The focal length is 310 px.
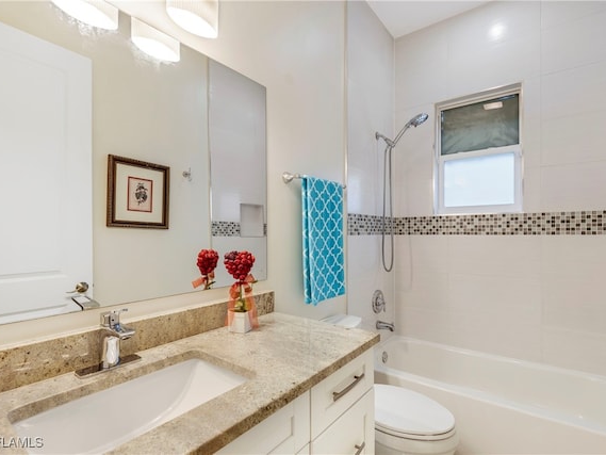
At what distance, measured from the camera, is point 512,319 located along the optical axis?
2.05 m

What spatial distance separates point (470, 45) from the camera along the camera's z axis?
2226 millimetres

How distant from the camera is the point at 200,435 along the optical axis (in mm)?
520

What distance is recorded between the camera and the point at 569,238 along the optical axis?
1.88 metres

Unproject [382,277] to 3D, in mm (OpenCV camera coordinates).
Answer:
(626, 391, 2381)

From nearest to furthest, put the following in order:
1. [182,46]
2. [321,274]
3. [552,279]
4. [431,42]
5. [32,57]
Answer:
[32,57], [182,46], [321,274], [552,279], [431,42]

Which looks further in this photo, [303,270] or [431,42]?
[431,42]

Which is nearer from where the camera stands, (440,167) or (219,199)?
(219,199)

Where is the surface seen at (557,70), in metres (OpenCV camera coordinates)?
(1.62, -1.00, 1.92)

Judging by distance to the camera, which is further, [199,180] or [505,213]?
[505,213]

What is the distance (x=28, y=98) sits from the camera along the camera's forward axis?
0.74m

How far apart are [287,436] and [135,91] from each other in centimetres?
104

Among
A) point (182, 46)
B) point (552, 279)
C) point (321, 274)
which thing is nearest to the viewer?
point (182, 46)

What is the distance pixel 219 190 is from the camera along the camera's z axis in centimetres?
121

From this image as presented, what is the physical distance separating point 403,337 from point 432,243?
0.80 meters

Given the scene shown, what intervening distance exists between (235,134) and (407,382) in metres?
1.60

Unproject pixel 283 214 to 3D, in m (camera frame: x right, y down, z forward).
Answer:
(-0.09, -0.06, 1.50)

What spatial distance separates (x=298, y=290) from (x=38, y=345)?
1.04 m

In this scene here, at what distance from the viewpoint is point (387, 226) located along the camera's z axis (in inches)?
96.7

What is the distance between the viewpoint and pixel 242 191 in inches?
51.0

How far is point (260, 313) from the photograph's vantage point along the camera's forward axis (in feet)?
4.32

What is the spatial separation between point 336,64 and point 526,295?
195 centimetres

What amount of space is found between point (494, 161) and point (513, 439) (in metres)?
1.72
